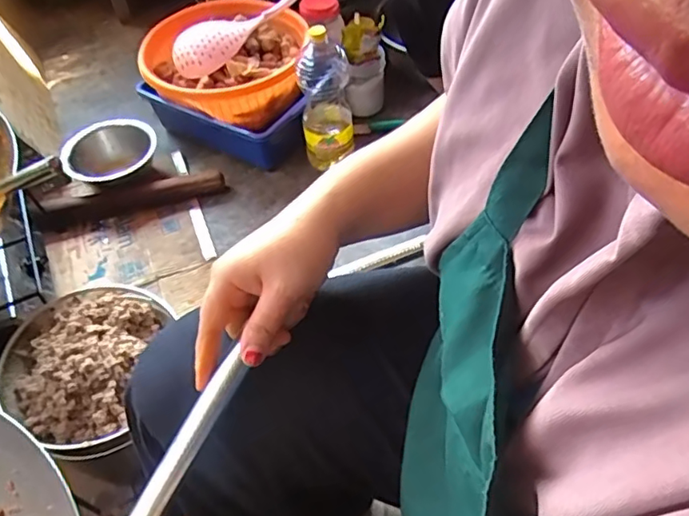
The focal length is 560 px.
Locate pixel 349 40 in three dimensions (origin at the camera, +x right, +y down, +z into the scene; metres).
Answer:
(0.011, -0.467, 1.208)

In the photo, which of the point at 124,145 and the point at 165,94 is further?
the point at 124,145

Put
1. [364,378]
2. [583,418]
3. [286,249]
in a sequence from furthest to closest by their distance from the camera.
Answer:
[364,378], [286,249], [583,418]

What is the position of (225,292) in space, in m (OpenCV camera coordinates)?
(-0.081, 0.024, 0.382)

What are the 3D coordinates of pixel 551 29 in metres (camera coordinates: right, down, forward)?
(0.086, -0.096, 0.235)

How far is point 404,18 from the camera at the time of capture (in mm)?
979

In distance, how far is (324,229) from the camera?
0.389 m

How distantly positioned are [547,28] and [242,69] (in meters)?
1.039

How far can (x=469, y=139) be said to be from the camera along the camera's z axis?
0.286 metres

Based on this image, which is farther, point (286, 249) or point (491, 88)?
point (286, 249)

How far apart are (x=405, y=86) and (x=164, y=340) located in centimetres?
104.7

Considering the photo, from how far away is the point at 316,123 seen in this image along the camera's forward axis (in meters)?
1.206

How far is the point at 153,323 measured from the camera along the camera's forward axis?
849 mm

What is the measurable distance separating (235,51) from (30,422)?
2.717 ft

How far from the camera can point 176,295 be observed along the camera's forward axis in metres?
1.049

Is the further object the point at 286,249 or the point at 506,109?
the point at 286,249

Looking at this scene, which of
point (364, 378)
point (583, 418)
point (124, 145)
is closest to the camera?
point (583, 418)

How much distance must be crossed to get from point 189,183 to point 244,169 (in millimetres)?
124

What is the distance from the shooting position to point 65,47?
1640 mm

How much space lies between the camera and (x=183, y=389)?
42.5 centimetres

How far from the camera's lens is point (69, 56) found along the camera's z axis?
1.631 m

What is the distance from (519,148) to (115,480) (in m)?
0.830

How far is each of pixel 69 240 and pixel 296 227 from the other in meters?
0.925
